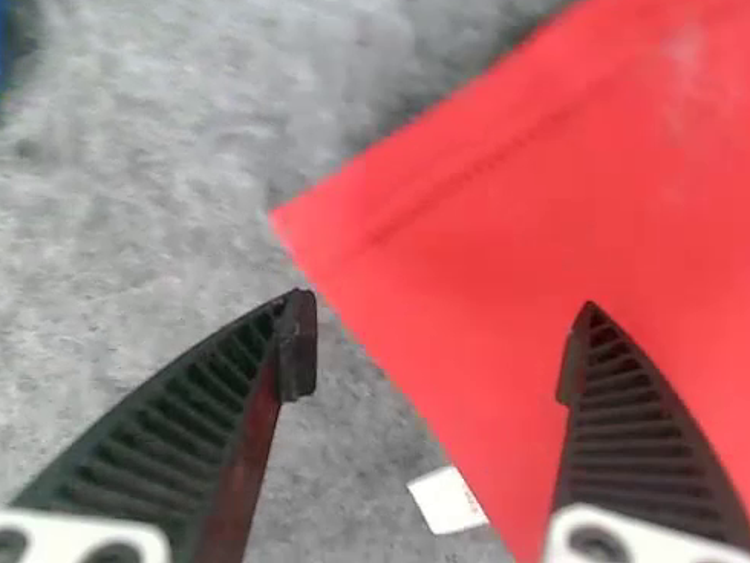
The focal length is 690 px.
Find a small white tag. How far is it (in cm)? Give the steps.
Position in the image: (449, 504)
Edges: (431, 473), (462, 529)
Apparent span = sqrt((462 - 431)**2 + (529 - 473)**2) = 64 px
True span ~ 1.5 cm
Distance from the camera = focal length * true span / apparent span = 690 * 1.5 / 64 = 16.2 cm
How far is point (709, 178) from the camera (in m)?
0.135
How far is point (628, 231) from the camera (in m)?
0.140
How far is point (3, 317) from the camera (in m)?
0.188
